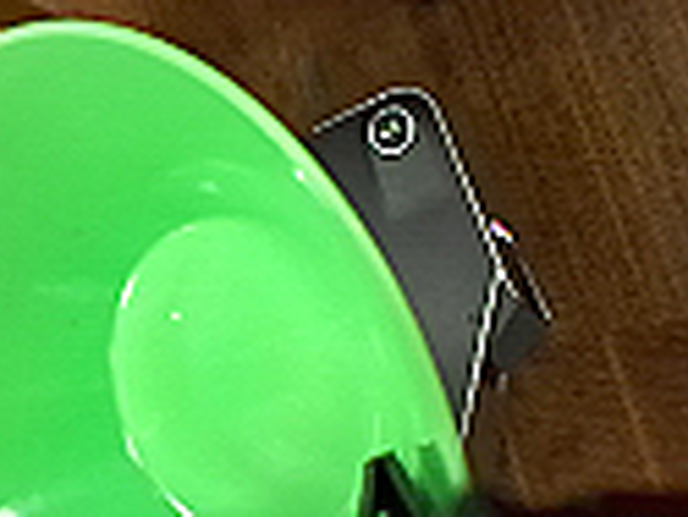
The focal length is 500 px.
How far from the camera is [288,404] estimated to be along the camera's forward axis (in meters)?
0.165

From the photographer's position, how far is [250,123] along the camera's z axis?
0.425ft

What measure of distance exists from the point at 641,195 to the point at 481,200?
270 millimetres

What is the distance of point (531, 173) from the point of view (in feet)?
2.541

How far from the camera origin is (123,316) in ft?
0.602

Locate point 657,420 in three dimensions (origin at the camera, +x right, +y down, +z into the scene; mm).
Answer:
(446, 232, 716)

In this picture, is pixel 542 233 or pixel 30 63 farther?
pixel 542 233

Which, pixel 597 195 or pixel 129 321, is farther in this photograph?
pixel 597 195

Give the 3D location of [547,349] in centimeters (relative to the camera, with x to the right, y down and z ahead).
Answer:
(31.6, 14.1, 77.8)

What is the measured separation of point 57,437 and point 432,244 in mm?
457

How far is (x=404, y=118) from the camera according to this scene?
2.052 ft

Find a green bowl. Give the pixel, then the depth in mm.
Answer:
[123, 316], 184 mm

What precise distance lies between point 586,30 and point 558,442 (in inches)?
24.58

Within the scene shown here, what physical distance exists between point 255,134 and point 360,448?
0.100 metres

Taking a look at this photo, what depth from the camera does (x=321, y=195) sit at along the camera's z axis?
123 mm

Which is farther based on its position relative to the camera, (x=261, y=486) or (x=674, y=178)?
(x=674, y=178)

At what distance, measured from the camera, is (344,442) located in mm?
159

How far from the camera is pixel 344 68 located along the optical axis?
89.8cm
